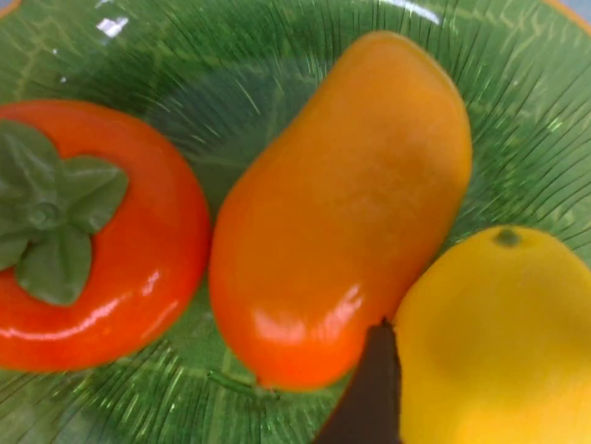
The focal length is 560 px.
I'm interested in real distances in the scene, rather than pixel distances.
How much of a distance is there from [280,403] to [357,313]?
0.075 m

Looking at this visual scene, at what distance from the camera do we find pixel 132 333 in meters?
0.160

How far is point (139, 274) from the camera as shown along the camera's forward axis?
0.157m

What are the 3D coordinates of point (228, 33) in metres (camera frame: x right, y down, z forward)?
(-0.025, -0.070, 0.213)

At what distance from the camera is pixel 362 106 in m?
0.162

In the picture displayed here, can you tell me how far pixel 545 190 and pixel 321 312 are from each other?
102mm

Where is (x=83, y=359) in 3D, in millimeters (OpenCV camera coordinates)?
(-58, 38, 159)

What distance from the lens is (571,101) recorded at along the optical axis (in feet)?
0.613

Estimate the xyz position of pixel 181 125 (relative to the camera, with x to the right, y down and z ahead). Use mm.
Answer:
(-43, -37, 217)

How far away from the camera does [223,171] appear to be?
215 millimetres

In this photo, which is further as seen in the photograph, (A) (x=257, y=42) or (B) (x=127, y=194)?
(A) (x=257, y=42)

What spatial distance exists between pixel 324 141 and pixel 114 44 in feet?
0.305

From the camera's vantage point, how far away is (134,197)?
162 mm

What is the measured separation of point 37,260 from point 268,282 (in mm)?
60

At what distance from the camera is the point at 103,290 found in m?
0.154

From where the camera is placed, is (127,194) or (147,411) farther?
(147,411)

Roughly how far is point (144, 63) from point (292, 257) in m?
0.106

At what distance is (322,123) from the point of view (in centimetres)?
16.4

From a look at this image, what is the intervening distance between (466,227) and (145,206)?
0.117 m

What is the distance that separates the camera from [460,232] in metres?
0.207

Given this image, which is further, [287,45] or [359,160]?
[287,45]
